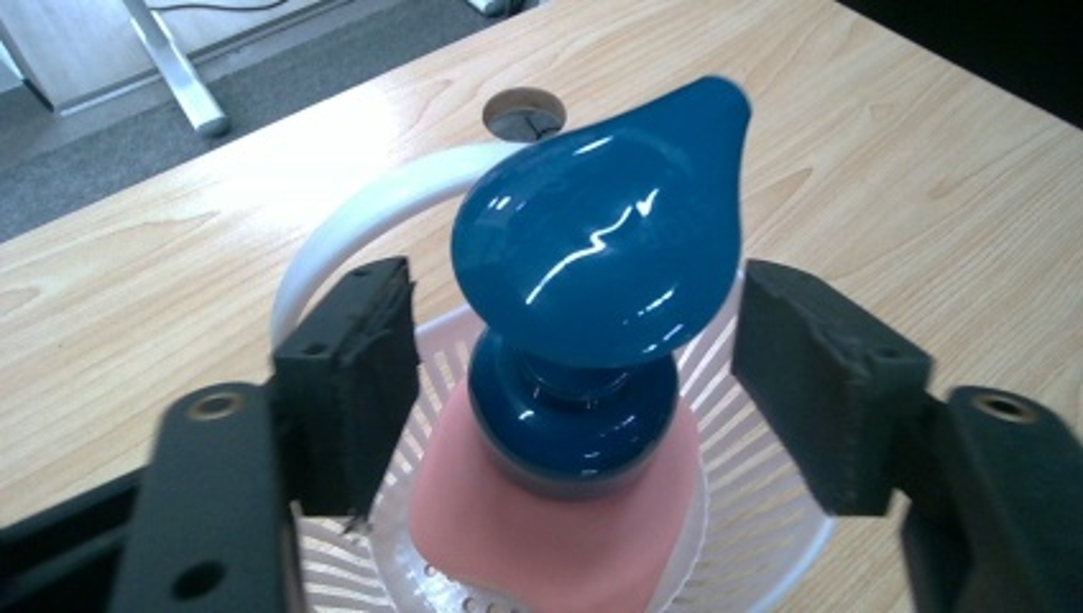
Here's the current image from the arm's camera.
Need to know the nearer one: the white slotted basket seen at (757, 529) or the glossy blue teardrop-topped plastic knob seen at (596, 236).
the glossy blue teardrop-topped plastic knob
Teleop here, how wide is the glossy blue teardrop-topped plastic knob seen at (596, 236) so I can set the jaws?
0.030m
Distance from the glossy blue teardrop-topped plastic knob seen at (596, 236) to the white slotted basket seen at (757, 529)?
0.131m
